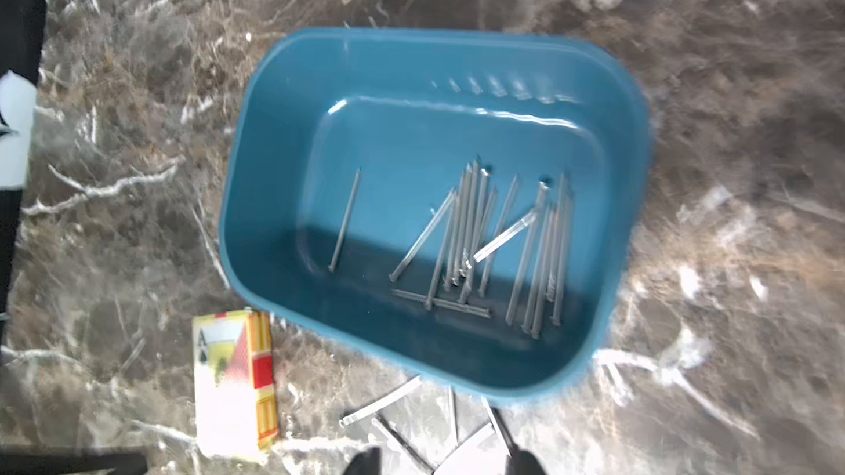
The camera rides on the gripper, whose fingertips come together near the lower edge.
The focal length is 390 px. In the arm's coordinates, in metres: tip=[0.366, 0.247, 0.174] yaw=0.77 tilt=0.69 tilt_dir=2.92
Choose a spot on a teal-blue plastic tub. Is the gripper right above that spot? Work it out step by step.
Teal-blue plastic tub: pixel (395, 104)
Going straight down, the gripper lands at: (529, 376)
Error right in the picture: about -0.103 m
Error up in the picture: about 0.162 m
Picture right, in the arm's axes = (cos(yaw), sin(yaw)) = (cos(0.77), sin(0.77)) = (0.718, 0.696)
Picture up, in the arm's axes = (-sin(yaw), cos(yaw)) = (-0.696, 0.718)
Move = error right * picture right + error up * picture up = -0.103 * (0.718, 0.696) + 0.162 * (-0.696, 0.718) = (-0.187, 0.045) m
Goal = tip + move = (0.366, 0.247) + (-0.187, 0.045) = (0.179, 0.292) m
Distance to move = sqrt((-0.187)^2 + 0.045^2) = 0.192 m
Lined up (within 0.02 m)? 0.192 >= 0.02, so no
